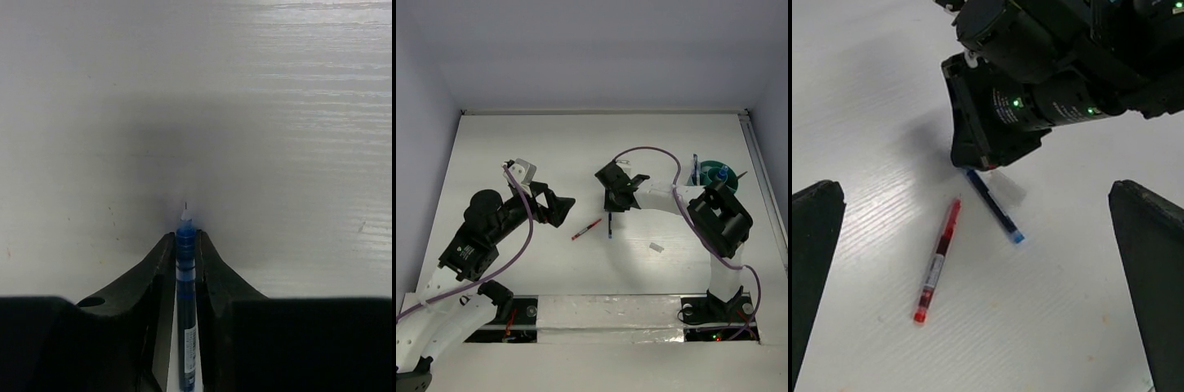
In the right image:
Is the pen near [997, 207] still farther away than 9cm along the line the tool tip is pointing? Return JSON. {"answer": true}
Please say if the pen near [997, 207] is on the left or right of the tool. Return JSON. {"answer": "right"}
